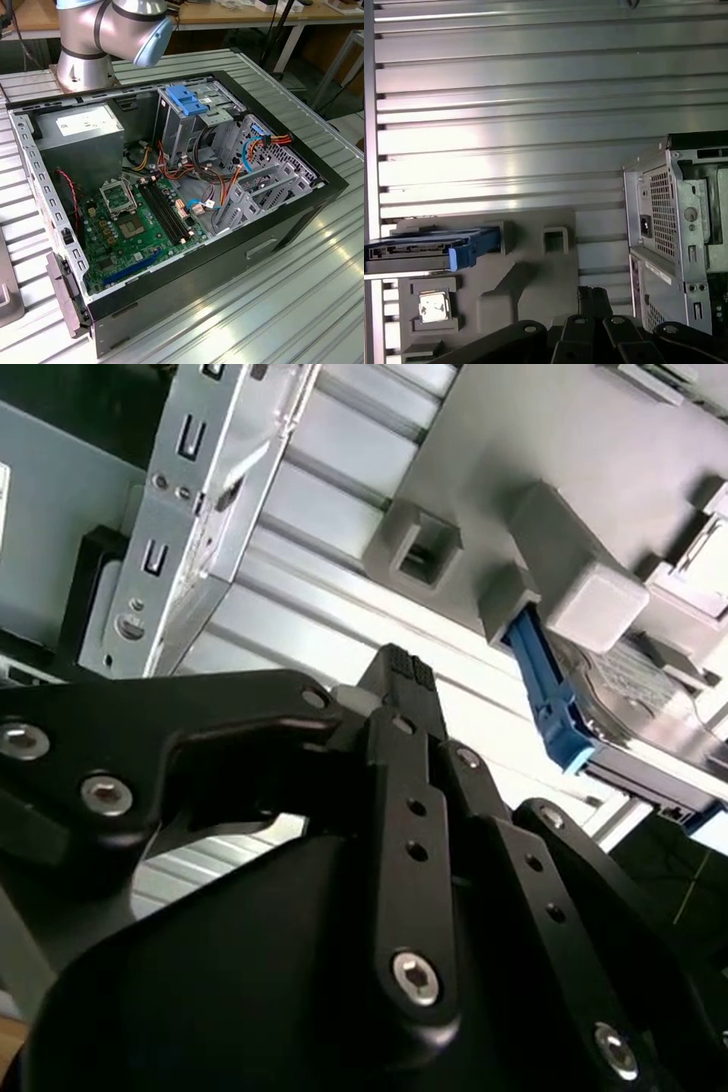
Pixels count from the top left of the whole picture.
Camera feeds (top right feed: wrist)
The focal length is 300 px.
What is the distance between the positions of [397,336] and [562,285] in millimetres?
210

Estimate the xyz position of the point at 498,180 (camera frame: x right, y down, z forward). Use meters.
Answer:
(-0.060, -0.002, 0.382)

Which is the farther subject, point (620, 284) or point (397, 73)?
point (397, 73)

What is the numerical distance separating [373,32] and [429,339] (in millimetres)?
392

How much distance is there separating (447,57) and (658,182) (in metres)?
0.31

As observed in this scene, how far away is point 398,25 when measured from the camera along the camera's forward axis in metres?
0.41

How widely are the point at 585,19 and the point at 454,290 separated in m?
0.38

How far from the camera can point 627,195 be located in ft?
1.18

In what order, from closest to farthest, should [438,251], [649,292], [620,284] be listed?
[438,251], [649,292], [620,284]

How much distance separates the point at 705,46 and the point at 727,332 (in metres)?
0.36

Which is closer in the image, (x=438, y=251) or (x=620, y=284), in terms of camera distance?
(x=438, y=251)

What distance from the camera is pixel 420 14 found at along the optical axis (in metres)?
0.40

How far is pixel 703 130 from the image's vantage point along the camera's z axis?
1.214ft

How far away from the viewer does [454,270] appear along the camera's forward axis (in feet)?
0.69

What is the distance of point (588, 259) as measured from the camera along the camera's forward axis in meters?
0.37

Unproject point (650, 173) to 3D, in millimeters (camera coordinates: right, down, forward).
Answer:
(107, -9, 297)

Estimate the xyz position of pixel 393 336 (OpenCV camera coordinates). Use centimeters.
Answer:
(-18.5, 18.9, 37.6)

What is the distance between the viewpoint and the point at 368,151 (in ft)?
1.30

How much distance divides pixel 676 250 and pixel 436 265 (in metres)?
0.17

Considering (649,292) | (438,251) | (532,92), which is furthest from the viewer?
(532,92)

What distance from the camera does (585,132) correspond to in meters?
0.38

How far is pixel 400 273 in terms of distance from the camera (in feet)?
0.74
